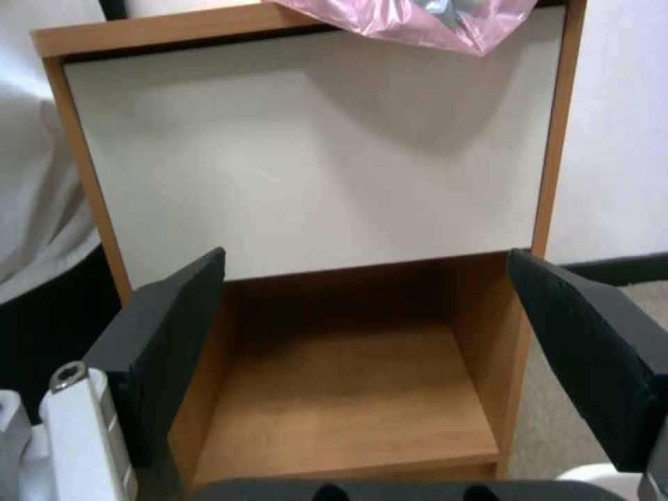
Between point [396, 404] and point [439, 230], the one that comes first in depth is point [439, 230].
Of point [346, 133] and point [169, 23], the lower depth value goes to point [169, 23].
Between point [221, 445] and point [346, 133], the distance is 35 cm.
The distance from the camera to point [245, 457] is 42 cm.
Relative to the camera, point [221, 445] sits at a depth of 44 cm.
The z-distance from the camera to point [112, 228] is 28 cm.
